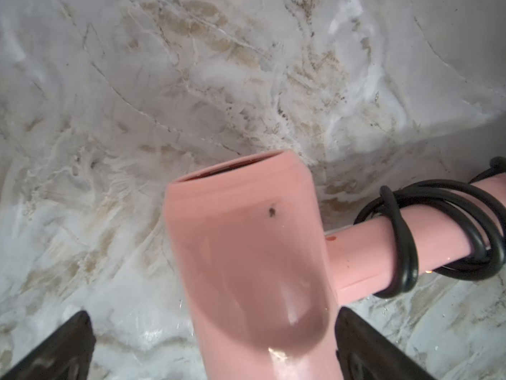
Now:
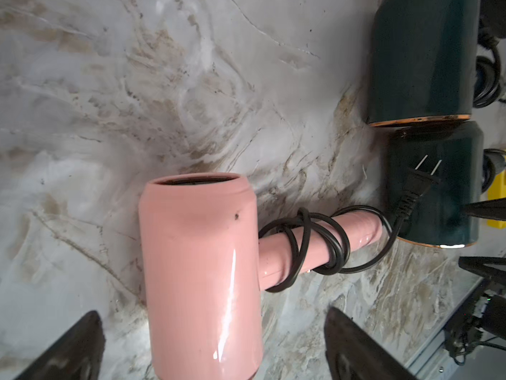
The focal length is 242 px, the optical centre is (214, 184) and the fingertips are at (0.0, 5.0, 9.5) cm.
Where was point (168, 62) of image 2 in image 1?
[328, 85]
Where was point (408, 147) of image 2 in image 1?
out of view
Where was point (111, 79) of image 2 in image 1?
[267, 94]
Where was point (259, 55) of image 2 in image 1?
[435, 91]
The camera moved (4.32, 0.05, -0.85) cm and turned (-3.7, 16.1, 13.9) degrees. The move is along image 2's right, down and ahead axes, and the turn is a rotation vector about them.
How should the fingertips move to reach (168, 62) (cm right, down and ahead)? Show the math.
Same point in image 1: (328, 85)
Lens distortion: small
Without the rotation = (328, 85) rotated by (3.7, -16.1, -13.9) degrees = (229, 59)
Disparity in x = 229 - 168 = 61 px
Pixels from centre = 229 - 214 = 15 px
Depth = (focal length * move right - pixels from centre * move ahead) / disparity = (242 * 4.32 - 15 * (-0.85)) / 61 = (1045.44 - (-12.75)) / 61 = 1058.19 / 61 = 17.3 cm
Right of the camera: about -3.3 cm
Down from the camera: about -8.2 cm
Offset = (right, down, depth) - fingertips = (-3.3, -8.2, 17.3) - (0.0, 5.0, 9.5) = (-3.3, -13.2, 7.8) cm
Between the fingers? no
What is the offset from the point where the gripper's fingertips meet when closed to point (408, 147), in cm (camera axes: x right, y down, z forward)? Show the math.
Same point in image 1: out of view, so can't triangulate
Depth: about 23.8 cm
Right of the camera: about 19.2 cm
Down from the camera: about -3.4 cm
Offset = (right, down, depth) - fingertips = (19.2, -3.4, 23.8) - (0.0, 5.0, 9.5) = (19.2, -8.4, 14.3) cm
Between the fingers? no
